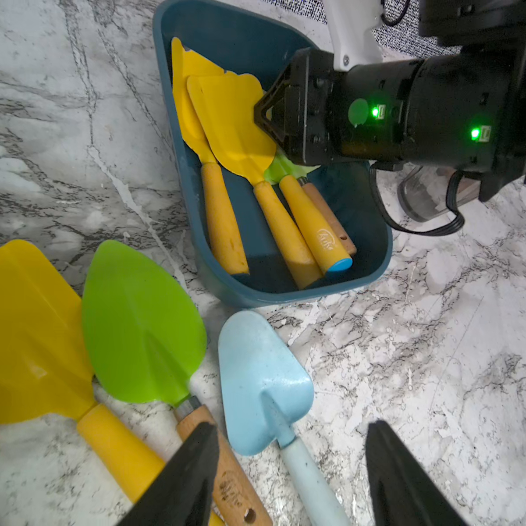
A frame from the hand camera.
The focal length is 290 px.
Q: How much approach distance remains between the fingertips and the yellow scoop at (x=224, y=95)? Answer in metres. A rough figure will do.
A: 0.22
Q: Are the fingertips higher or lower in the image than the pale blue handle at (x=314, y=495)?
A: higher
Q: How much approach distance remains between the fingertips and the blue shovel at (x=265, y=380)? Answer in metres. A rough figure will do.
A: 0.09
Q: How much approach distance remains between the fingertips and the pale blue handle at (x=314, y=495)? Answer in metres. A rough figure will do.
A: 0.05
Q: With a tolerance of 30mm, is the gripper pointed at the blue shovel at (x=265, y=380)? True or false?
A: false
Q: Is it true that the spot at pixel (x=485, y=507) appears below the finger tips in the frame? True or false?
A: true
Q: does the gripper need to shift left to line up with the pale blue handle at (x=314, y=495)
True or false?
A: false
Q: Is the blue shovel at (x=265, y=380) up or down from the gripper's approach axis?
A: down
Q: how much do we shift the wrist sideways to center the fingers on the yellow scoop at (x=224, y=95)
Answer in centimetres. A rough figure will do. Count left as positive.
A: +5
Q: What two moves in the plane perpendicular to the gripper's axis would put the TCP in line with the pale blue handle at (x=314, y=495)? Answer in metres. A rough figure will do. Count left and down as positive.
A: (-0.02, +0.12)
